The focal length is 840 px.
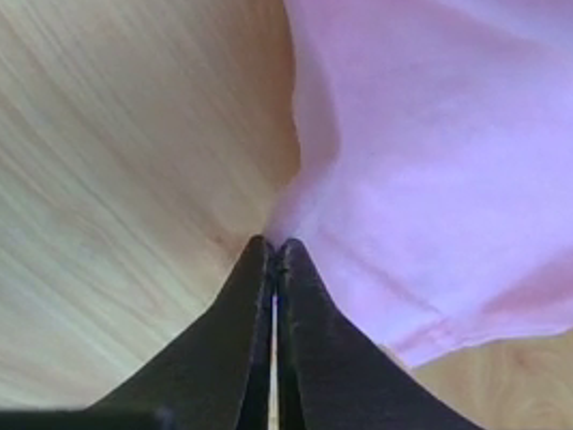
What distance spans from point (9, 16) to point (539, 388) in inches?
9.68

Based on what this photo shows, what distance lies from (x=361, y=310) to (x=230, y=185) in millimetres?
59

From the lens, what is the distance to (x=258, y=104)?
200 mm

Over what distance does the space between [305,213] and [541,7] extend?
79 millimetres

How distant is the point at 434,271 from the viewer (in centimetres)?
24.5

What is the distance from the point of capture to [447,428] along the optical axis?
3.07 inches

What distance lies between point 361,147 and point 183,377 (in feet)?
0.417

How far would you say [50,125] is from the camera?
0.641 feet

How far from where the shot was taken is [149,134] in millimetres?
202

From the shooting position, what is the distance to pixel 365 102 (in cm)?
19.8

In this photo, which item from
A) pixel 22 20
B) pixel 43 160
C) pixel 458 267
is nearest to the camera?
pixel 22 20

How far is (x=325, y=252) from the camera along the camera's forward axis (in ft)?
0.757

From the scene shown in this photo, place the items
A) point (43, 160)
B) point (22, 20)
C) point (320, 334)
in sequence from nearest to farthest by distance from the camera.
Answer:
point (320, 334) → point (22, 20) → point (43, 160)

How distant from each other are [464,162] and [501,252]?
42 mm

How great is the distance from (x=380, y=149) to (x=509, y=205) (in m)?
0.045

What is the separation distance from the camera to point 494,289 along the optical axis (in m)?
0.256

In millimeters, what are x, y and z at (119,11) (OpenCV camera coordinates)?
(-36, -43, 175)

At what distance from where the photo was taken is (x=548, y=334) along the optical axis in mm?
282

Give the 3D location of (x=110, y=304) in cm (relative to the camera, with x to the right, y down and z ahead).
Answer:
(-5.2, 2.6, 25.0)

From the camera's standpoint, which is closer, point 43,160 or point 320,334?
point 320,334

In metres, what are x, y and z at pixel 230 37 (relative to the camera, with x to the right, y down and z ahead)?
(-0.012, -0.040, 0.184)

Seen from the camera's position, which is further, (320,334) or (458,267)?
(458,267)

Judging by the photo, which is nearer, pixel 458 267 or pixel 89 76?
pixel 89 76
